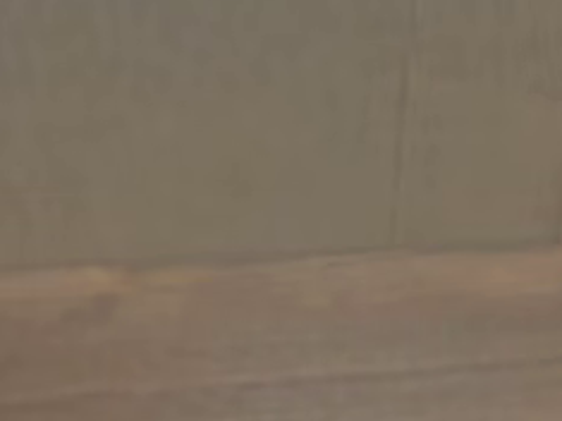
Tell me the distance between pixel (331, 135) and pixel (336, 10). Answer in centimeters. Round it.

9 cm.

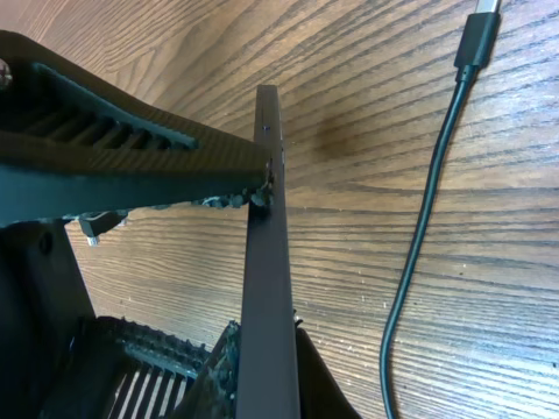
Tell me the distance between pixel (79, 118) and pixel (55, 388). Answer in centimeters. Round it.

10 cm.

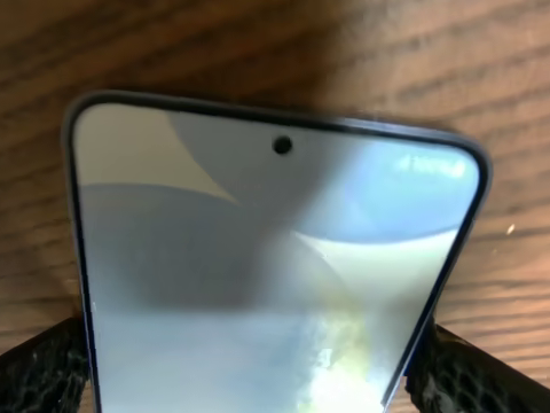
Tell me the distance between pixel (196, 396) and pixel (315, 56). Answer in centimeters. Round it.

9 cm.

